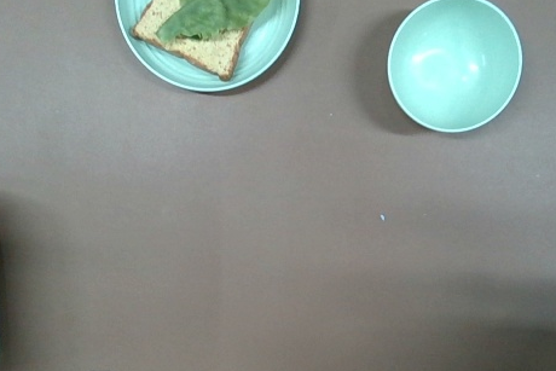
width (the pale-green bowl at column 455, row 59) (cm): 13.2
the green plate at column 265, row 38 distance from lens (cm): 51.7
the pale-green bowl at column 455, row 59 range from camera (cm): 50.6
